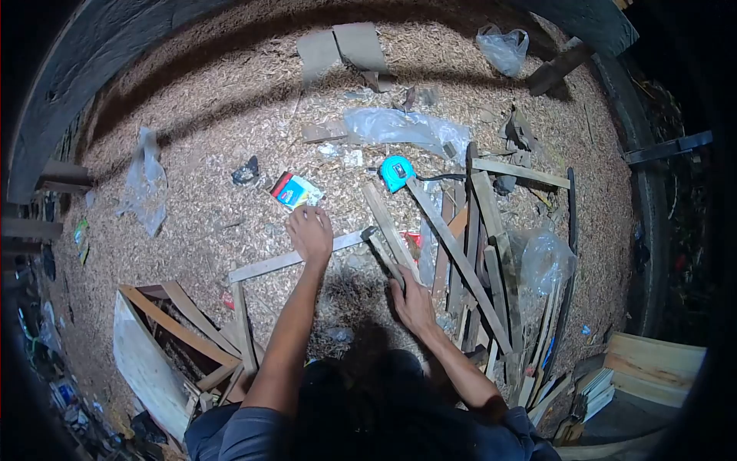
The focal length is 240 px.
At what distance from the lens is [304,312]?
33.3cm

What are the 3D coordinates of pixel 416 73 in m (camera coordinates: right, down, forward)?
(0.146, -0.428, 0.527)

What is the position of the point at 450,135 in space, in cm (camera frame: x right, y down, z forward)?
(23.7, -26.1, 57.6)

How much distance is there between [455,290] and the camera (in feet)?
1.787

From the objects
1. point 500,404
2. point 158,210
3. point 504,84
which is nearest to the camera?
point 500,404

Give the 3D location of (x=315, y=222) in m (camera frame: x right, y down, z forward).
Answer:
(-0.101, -0.019, 0.501)

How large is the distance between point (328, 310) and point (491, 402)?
41.3cm

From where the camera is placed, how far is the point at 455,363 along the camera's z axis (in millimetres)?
354

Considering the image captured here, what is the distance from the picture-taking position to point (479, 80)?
1.828ft

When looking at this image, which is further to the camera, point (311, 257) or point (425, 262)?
point (425, 262)

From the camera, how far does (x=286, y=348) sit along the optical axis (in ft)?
0.877

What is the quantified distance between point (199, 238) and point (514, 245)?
0.799 m

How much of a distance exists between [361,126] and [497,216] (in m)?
0.399

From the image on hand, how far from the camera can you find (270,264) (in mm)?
501

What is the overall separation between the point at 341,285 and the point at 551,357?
800mm

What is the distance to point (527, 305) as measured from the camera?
1.846ft

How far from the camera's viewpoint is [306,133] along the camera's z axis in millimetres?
541

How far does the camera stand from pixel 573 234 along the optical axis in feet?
1.888

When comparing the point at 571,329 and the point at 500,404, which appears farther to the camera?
the point at 571,329

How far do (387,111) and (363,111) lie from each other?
0.200ft

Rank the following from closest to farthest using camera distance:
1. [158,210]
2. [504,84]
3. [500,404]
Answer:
[500,404]
[158,210]
[504,84]

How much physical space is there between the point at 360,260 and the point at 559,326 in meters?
0.746
